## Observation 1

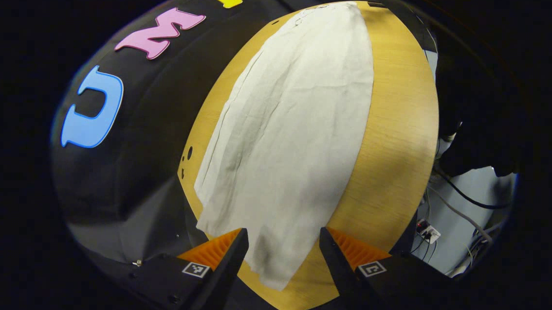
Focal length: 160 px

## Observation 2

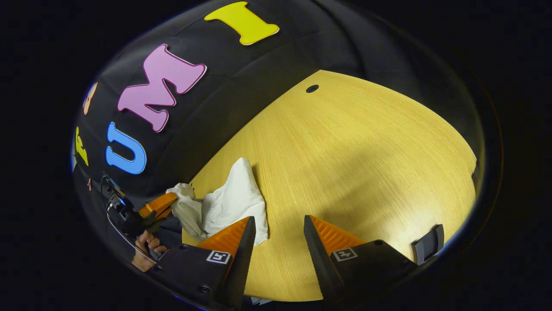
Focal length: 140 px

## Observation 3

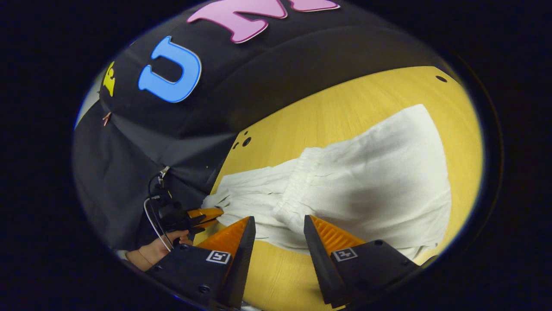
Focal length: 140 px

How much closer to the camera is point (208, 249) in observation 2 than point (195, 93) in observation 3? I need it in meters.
0.34
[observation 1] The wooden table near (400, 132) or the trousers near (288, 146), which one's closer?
wooden table
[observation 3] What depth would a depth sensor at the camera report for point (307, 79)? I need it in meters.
0.42
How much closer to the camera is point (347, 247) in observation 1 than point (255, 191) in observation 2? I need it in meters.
0.24
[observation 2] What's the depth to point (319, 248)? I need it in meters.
0.08
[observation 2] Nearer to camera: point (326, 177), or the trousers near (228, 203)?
point (326, 177)
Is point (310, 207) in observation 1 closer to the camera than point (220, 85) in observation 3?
yep
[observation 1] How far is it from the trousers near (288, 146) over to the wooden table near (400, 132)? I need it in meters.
0.13
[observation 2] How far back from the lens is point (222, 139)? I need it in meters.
0.69
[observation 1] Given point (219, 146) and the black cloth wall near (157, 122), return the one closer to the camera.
point (219, 146)
